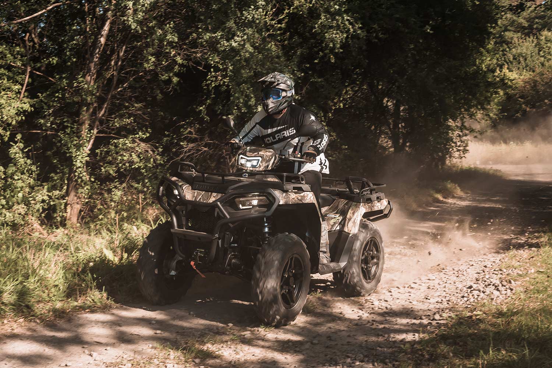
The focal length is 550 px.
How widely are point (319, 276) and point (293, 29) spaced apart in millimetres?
6093

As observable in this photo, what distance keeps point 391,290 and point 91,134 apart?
544 cm

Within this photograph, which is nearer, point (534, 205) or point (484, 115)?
point (534, 205)

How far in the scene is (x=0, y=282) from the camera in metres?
5.84

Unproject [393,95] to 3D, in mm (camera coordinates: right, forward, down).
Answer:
(3102, 14484, -2328)

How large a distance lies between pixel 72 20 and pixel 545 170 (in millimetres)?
20436

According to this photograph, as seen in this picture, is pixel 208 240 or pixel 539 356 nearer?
pixel 539 356

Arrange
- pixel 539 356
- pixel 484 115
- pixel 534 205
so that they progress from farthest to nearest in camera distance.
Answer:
pixel 484 115
pixel 534 205
pixel 539 356

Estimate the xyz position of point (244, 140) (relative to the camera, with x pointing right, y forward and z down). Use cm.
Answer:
(-39, 684, -55)

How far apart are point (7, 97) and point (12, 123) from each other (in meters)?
0.39

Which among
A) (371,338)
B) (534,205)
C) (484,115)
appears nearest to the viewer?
(371,338)

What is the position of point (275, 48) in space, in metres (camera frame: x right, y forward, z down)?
(0.00, 10.50, -2.58)

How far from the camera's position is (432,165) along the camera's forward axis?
1789 centimetres

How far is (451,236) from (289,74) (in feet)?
13.9

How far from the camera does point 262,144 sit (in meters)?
7.15

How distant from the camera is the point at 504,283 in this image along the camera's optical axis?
256 inches

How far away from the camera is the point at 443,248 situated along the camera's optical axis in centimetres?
923

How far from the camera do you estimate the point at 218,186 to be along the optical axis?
556cm

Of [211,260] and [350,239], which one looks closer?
[211,260]

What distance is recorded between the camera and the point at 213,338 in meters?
5.14

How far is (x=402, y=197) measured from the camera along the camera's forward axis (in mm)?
13969

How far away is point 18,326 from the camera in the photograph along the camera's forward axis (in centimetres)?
527

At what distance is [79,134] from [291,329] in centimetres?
526
